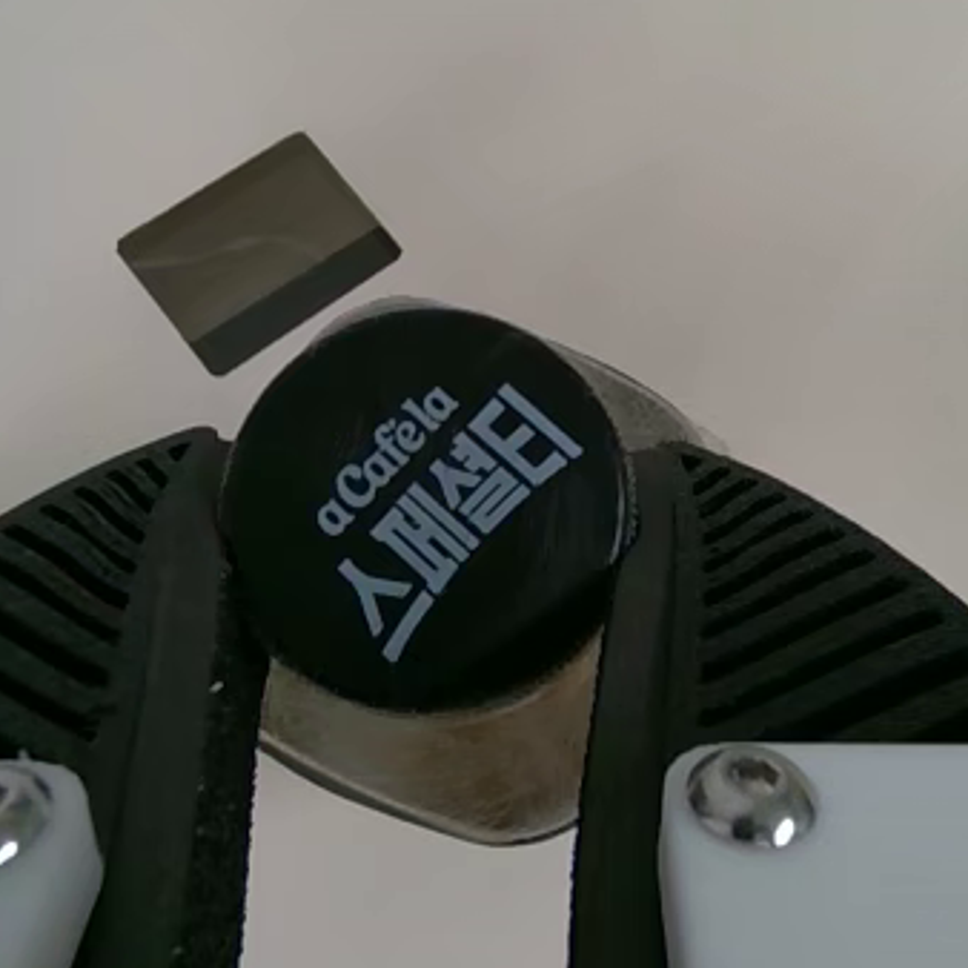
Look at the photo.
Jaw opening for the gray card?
Around 6.0 cm.
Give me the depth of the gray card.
Around 30.4 cm.
